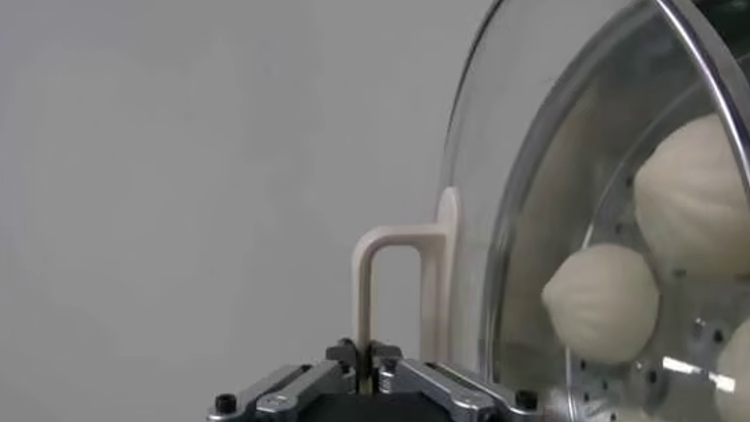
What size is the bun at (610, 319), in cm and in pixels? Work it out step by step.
Real span: about 7.1 cm
Edges: (582, 250), (627, 360)
Span in pixels = sqrt((627 - 582)^2 + (360 - 250)^2) = 119 px
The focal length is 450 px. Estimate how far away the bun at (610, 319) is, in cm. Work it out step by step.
Distance from the camera = focal length * real span / span in pixels = 450 * 7.1 / 119 = 26.8 cm
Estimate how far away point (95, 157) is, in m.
0.575
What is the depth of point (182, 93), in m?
0.554
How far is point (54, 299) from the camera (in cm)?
60.0
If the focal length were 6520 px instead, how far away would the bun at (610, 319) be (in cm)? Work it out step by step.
Distance from the camera = focal length * real span / span in pixels = 6520 * 7.1 / 119 = 389.0 cm
